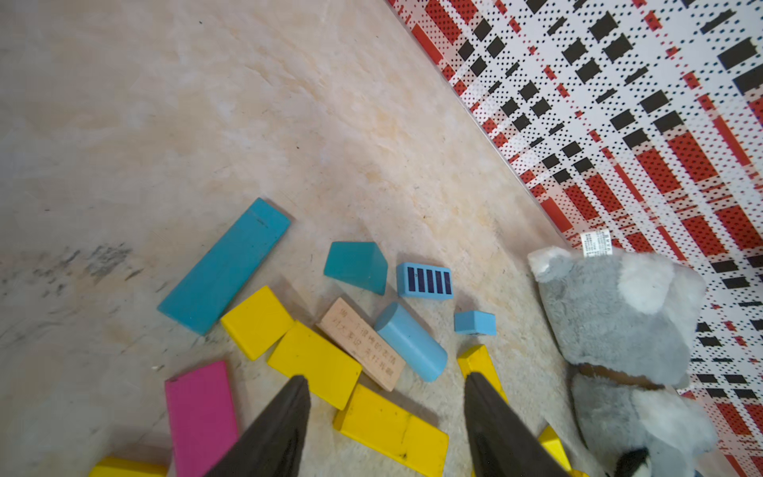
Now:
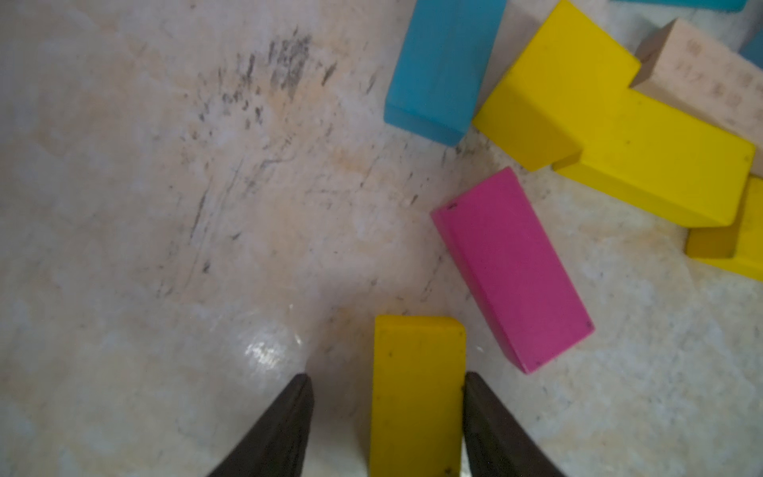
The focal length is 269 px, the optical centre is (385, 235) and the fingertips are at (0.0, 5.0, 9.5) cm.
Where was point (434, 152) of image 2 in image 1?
[189, 338]
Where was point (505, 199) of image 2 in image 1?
[213, 381]
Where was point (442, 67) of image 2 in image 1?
[202, 296]
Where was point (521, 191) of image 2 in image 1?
[230, 376]
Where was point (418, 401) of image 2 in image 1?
out of view
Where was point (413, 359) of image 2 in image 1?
out of view
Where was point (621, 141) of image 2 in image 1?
[293, 354]
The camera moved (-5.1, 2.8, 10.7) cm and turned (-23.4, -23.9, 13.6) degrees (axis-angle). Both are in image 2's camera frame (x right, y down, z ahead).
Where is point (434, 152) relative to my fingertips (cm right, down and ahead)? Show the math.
In image 1: (189, 338)
Lens distortion: small
With the camera's turn undone = (189, 338) rotated by (23.4, 23.9, -13.6) degrees = (346, 238)
Shift in x = 346 − 434 = -88 px
Pixels from centre = 346 − 385 = -39 px
Depth = (focal length × move right − pixels from centre × move ahead) / shift = (269 × (-5.1) − (-39) × 10.7) / (-88) = (-1371.9 − (-417.3)) / (-88) = -954.6 / (-88) = 10.8 cm
Right of the camera ≈ 2.0 cm
Down from the camera ≈ -3.1 cm
From the fingertips = (right, down, depth) − fingertips = (2.0, -3.1, 10.8) − (0.0, 5.0, 9.5) = (2.0, -8.1, 1.3) cm
Between the fingers? no
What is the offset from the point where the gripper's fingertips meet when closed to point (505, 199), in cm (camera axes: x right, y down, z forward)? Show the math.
In image 1: (213, 381)
Lens distortion: small
With the camera's turn undone = (213, 381) rotated by (23.4, 23.9, -13.6) degrees = (373, 265)
Shift in x = 373 − 505 = -132 px
Pixels from centre = 373 − 385 = -12 px
Depth = (focal length × move right − pixels from centre × move ahead) / shift = (269 × (-5.1) − (-12) × 10.7) / (-132) = (-1371.9 − (-128.4)) / (-132) = -1243.5 / (-132) = 9.4 cm
Right of the camera = (x − centre x) × depth / focal length = (505 − 385) × 9.4 / 269 = 4.2 cm
Down from the camera = (y − centre y) × depth / focal length = (199 − 235) × 9.4 / 269 = -1.3 cm
From the fingertips = (right, down, depth) − fingertips = (4.2, -1.3, 9.4) − (0.0, 5.0, 9.5) = (4.2, -6.3, -0.1) cm
Between the fingers? no
